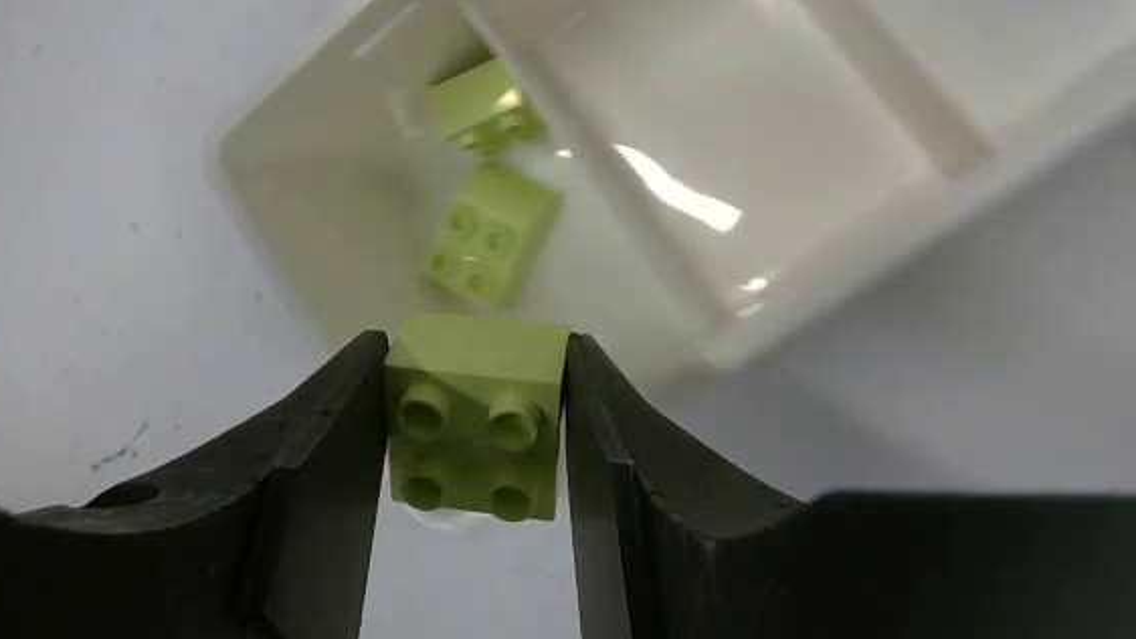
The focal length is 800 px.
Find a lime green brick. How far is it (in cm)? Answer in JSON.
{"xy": [474, 385], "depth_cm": 13.1}
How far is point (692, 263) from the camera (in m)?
0.277
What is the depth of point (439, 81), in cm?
27.9
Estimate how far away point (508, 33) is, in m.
0.279
